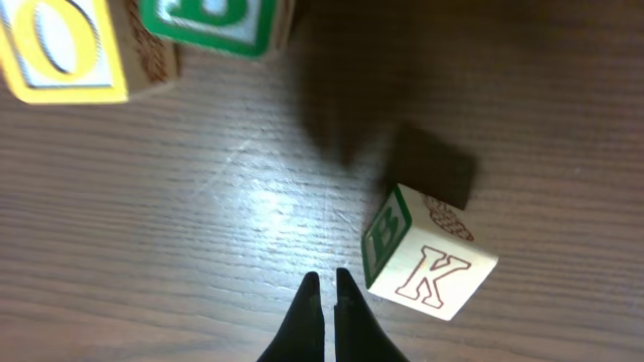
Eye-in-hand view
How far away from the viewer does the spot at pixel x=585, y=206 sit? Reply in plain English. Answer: Approximately 12.0 cm.
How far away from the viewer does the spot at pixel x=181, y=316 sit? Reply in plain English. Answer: Approximately 15.2 cm.
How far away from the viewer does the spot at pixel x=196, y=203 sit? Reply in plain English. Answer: Approximately 12.7 cm.
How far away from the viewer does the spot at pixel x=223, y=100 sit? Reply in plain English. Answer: Approximately 11.1 cm.
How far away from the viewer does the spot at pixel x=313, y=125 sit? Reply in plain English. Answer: Approximately 11.3 cm.
